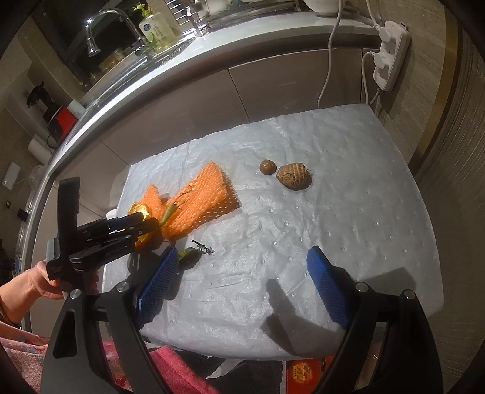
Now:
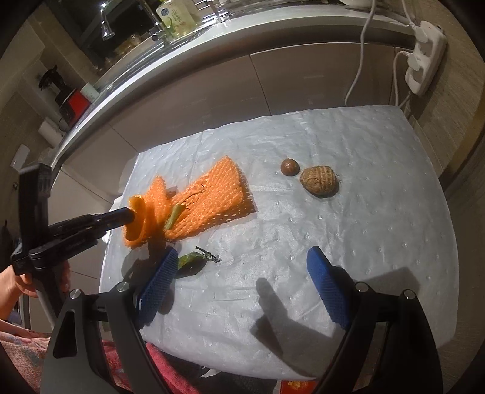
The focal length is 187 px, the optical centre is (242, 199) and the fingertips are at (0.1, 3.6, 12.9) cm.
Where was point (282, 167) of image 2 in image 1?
[261, 167]
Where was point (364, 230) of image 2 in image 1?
[337, 214]
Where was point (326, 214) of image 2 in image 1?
[301, 204]
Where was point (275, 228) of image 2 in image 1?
[258, 219]
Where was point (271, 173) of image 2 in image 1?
[252, 173]
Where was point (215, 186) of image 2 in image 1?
[203, 187]
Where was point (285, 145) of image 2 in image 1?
[263, 149]
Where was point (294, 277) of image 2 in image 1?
[279, 259]
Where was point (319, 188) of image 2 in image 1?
[293, 182]
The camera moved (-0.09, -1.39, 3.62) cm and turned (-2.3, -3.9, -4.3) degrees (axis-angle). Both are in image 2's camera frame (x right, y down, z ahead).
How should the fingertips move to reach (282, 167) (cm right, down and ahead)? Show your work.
Same point in image 1: (261, 167)
Lens distortion: small
With the camera's turn undone = (261, 167) rotated by (2.3, 3.9, 4.3) degrees = (277, 161)
Shift in y = 161 - 167 = -6 px, too small to triangulate
Estimated depth ≈ 23.6 cm
Right of the camera ≈ 5.3 cm
Down from the camera ≈ -4.1 cm
From the fingertips = (right, down, depth) - fingertips = (5.3, -4.1, 23.6) - (0.1, 3.6, 12.9) = (5.2, -7.7, 10.7) cm
Between the fingers? no
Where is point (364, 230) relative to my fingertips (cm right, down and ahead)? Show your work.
Same point in image 1: (337, 214)
Lens distortion: too large to triangulate
Estimated depth ≈ 17.1 cm
Right of the camera ≈ 13.5 cm
Down from the camera ≈ 3.4 cm
From the fingertips = (right, down, depth) - fingertips = (13.5, 3.4, 17.1) - (0.1, 3.6, 12.9) = (13.4, -0.2, 4.2) cm
Between the fingers? no
